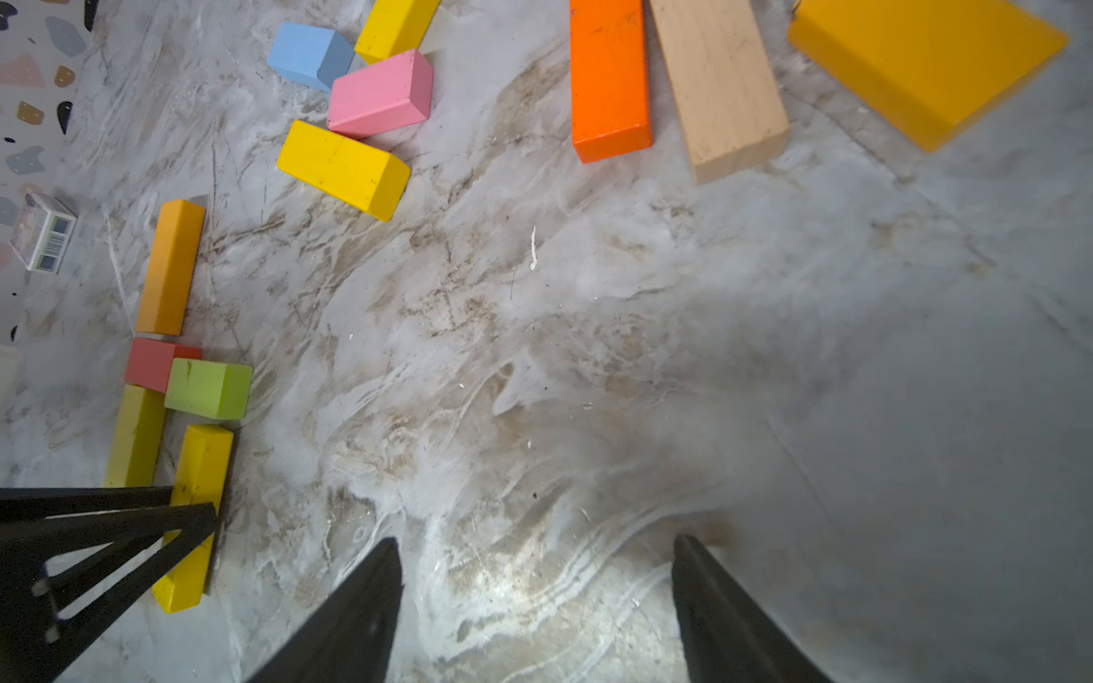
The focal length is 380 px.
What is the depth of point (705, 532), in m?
0.125
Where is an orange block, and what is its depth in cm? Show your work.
Position in the image: (171, 266)
Endpoints: (157, 333), (185, 200)
Size in the image = sqrt((185 - 157)^2 + (333 - 200)^2) = 136 px
True size ≈ 8.9 cm
Distance from the camera = focal length * true size / size in the image = 380 * 8.9 / 136 = 24.9 cm
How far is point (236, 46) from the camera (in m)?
0.300
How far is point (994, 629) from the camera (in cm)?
9.6
